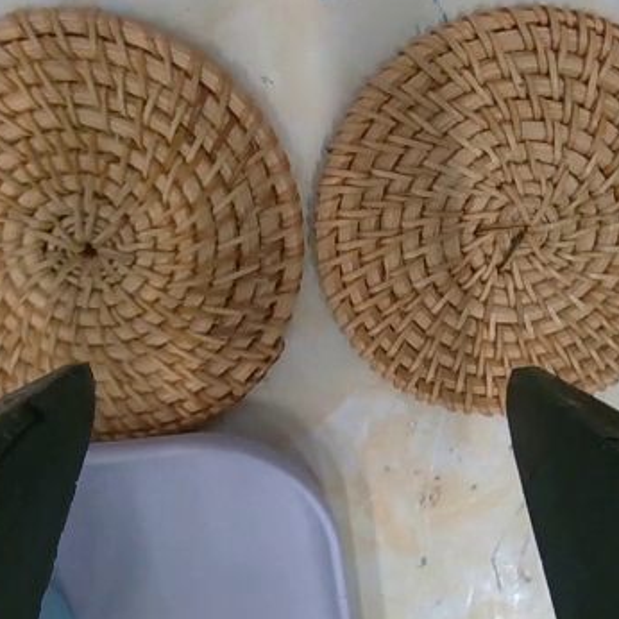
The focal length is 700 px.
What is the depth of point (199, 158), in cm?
16.3
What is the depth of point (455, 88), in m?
0.159
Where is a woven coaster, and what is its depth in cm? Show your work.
Pixel: (526, 172)
Edges: (452, 407), (584, 13)
Apparent size = sqrt((584 - 452)^2 + (407 - 13)^2) = 416 px
Physical size: about 9.9 cm
Depth = focal length * physical size / apparent size = 700 * 9.9 / 416 = 16.7 cm
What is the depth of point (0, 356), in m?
0.177
